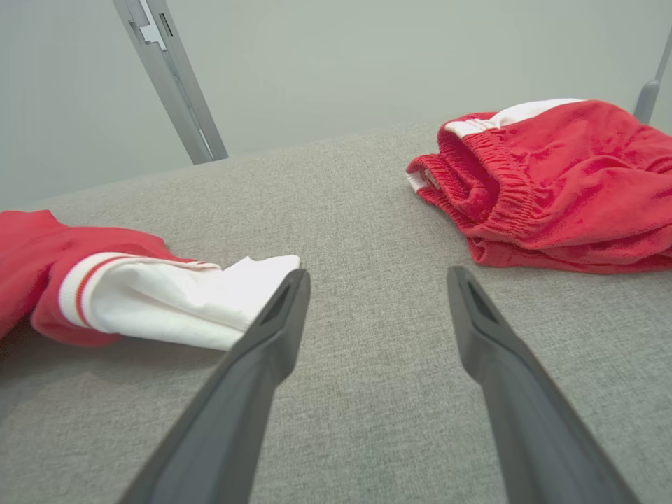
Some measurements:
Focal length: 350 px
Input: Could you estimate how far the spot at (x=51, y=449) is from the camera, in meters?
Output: About 0.169 meters.
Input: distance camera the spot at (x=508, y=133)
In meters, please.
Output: About 0.223 meters.
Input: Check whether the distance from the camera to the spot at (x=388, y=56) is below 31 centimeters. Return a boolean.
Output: False
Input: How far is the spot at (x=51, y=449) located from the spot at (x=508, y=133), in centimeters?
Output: About 31.0 centimeters.
